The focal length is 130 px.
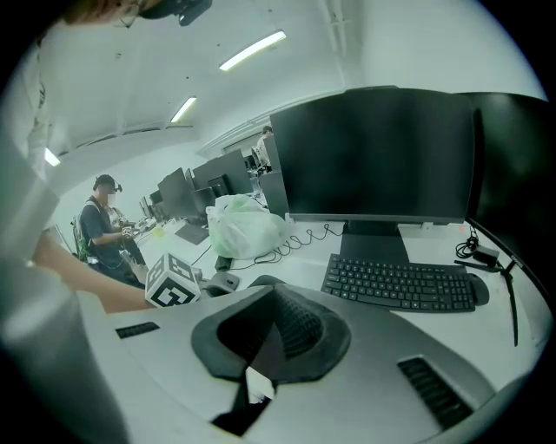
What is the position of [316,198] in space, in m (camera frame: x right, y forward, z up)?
(0.114, 0.367, 0.062)

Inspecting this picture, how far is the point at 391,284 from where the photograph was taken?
237 mm

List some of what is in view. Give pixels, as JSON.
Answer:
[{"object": "person", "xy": [105, 227]}]

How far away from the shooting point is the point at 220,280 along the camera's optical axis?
1.276ft

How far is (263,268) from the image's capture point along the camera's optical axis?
436 millimetres

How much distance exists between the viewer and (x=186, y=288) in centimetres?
15.8

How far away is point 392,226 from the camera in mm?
367

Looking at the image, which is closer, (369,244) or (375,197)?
(375,197)

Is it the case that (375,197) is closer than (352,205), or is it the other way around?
(375,197)

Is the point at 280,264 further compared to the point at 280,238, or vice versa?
the point at 280,238

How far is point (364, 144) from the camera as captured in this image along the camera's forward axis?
24.6cm

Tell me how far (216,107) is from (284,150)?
4.560 m

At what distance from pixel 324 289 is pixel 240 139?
178.83 inches

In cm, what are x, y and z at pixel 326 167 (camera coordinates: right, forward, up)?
(12.7, 31.5, 13.5)

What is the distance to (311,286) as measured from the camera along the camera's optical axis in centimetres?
33.0

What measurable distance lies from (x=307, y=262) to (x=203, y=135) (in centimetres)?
534.6

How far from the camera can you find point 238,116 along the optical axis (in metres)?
2.998

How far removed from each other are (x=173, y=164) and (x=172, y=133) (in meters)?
1.147
